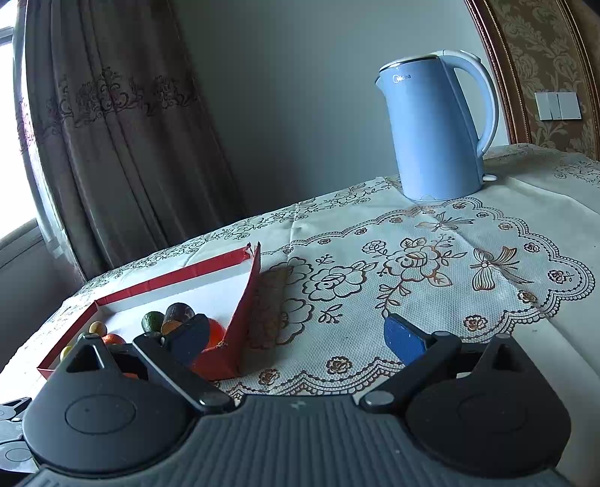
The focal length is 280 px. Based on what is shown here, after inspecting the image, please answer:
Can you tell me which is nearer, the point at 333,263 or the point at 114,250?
the point at 333,263

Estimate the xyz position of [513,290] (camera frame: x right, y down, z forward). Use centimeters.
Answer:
(17.2, 3.2, 17.2)

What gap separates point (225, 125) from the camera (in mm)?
1229

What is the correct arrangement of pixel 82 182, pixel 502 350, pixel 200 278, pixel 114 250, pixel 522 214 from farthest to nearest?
pixel 114 250
pixel 82 182
pixel 200 278
pixel 522 214
pixel 502 350

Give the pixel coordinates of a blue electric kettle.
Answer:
(438, 127)

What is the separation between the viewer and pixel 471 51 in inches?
23.96

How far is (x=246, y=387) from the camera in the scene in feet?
0.625

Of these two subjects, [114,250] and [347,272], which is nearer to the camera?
[347,272]

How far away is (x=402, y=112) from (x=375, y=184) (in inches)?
8.23

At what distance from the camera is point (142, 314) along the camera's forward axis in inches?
14.09

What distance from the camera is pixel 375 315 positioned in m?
0.221

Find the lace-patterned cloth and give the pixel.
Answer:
(431, 262)

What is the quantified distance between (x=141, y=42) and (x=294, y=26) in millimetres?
736

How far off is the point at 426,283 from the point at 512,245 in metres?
0.107

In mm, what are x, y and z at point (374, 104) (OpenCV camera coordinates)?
(281, -530, 898)

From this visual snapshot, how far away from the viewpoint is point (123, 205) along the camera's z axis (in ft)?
2.808

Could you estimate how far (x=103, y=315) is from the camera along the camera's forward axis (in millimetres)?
395

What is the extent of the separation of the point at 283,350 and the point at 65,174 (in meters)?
0.925

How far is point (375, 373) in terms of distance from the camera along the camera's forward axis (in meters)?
0.168
